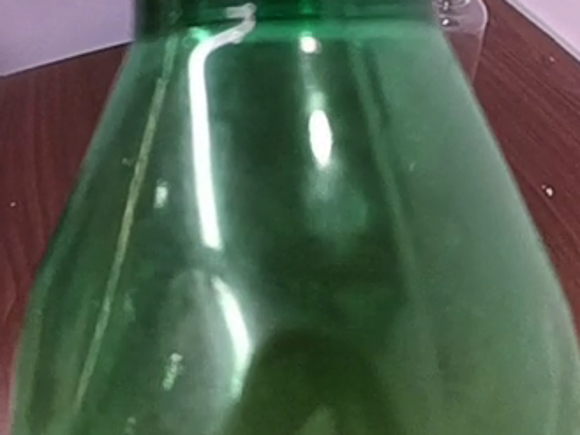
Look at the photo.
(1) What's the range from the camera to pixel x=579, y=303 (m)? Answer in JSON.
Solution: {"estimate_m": 0.398}
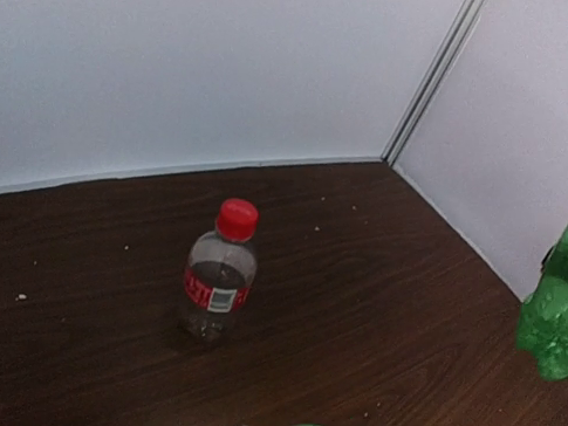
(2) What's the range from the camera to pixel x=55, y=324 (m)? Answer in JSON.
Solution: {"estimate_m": 0.335}
